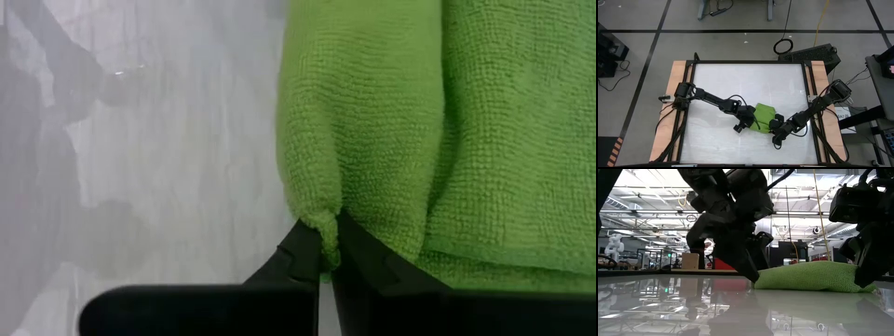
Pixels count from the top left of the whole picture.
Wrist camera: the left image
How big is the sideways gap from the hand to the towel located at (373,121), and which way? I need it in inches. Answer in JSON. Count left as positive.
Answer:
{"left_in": -0.6}
